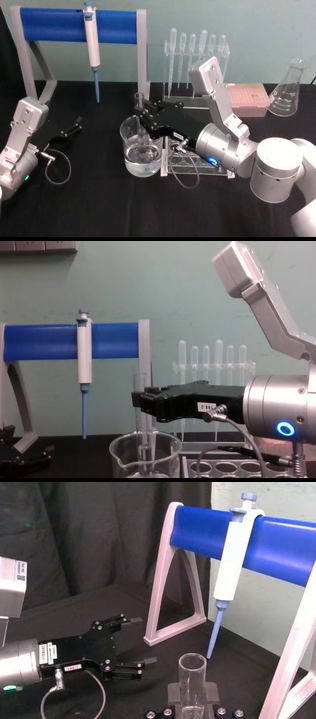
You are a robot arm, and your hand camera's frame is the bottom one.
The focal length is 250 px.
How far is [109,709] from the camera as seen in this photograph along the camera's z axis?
1.246 ft

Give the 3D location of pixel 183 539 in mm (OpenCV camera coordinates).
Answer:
(43, -104, 429)

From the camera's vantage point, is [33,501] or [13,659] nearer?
[13,659]

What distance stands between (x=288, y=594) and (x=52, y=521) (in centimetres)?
69.2

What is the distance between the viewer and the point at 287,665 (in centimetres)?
28.7

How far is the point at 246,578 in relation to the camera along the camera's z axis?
0.83 meters

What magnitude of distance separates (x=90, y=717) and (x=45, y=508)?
0.51 meters

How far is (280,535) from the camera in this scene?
29.2 cm

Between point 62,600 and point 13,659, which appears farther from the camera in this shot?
point 62,600

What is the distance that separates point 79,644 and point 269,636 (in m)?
0.69

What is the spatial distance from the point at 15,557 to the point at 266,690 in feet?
2.08

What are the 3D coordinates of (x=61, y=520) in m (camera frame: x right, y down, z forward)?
(-0.251, -0.208, 0.672)

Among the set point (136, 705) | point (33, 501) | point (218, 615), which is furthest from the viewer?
point (33, 501)

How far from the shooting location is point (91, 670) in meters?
0.36

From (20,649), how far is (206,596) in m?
0.72

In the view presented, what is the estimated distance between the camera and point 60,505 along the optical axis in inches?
25.95

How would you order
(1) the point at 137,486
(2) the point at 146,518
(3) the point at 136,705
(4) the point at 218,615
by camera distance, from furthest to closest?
1. (2) the point at 146,518
2. (1) the point at 137,486
3. (3) the point at 136,705
4. (4) the point at 218,615

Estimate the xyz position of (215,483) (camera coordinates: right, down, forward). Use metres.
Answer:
(0.189, -0.378, 0.807)

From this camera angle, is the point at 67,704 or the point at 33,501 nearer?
the point at 67,704

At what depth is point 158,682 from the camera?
0.43 metres

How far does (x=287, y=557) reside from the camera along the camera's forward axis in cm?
28.6

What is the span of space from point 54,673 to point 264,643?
0.73 metres

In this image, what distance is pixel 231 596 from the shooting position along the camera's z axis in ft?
1.11
